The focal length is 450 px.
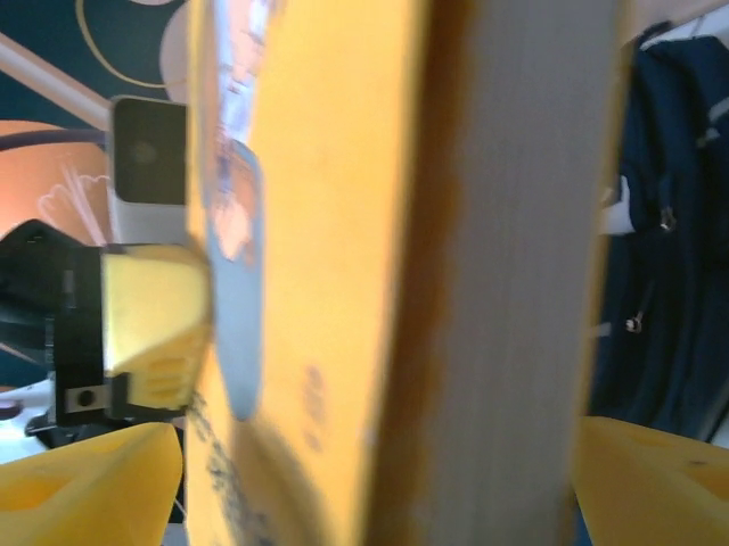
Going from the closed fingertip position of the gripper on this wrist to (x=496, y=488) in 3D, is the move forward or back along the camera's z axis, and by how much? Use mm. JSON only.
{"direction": "back", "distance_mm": 35}

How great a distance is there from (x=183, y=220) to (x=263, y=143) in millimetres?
122

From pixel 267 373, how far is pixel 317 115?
4.5 cm

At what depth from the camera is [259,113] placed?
3.02 inches

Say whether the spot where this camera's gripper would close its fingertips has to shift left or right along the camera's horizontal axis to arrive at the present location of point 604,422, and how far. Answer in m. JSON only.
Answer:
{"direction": "right", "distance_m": 0.043}

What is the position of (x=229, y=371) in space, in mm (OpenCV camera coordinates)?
(-31, 21, 103)

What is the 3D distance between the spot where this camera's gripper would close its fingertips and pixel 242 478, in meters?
0.03

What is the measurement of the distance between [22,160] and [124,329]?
1.910 feet

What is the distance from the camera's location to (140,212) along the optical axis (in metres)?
0.18

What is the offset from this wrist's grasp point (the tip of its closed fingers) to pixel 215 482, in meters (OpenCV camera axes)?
(-0.041, 0.020, 0.025)

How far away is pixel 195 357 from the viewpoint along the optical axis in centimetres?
12.3

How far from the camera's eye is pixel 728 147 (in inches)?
11.00

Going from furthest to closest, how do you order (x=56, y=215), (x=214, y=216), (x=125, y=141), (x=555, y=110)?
(x=56, y=215)
(x=125, y=141)
(x=214, y=216)
(x=555, y=110)

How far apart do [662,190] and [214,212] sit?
30.7cm

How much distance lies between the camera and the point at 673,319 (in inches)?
10.31

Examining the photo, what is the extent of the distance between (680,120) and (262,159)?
0.34 m

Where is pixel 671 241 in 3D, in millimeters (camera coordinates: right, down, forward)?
(193, -23, 279)

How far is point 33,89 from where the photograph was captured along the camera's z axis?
0.57 metres

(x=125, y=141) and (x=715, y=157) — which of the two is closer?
(x=125, y=141)

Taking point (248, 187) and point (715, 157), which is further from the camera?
point (715, 157)

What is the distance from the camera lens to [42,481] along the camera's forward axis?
7.1cm

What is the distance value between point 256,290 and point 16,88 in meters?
0.68

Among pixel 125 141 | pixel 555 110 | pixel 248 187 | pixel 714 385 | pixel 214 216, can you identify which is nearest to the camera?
pixel 555 110

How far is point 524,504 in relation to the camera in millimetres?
60

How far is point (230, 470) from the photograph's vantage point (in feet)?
0.34

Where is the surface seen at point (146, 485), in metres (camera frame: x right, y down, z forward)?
(-0.039, 0.037, 0.080)
